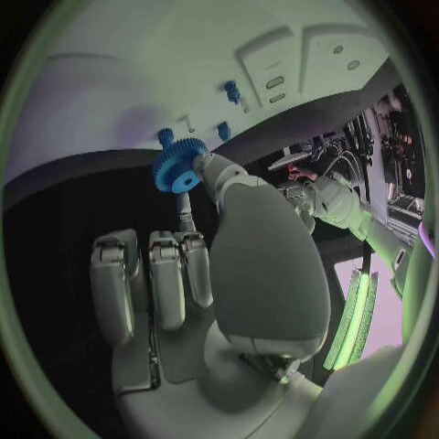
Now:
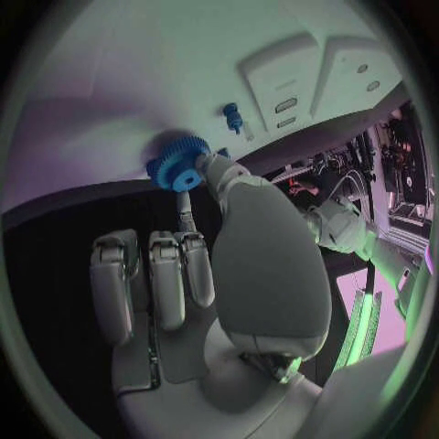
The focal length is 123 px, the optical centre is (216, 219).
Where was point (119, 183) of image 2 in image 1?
[131, 151]
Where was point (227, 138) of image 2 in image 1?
[227, 109]
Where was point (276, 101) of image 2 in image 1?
[266, 78]
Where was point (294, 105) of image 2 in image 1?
[282, 83]
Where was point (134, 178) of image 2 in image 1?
[146, 147]
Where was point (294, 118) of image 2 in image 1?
[283, 94]
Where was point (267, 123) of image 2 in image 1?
[261, 99]
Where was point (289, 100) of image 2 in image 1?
[277, 78]
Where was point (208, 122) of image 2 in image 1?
[212, 95]
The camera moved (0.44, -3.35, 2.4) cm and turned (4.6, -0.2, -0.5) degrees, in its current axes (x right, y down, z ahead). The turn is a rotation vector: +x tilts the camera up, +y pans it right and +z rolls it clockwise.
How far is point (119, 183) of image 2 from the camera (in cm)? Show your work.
Match in image 1: (131, 151)
Lens distortion: too large to triangulate
Estimated depth ≈ 13.9 cm
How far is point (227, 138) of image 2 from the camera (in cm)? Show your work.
Match in image 1: (227, 109)
Lens distortion: too large to triangulate
Estimated depth ≈ 14.7 cm
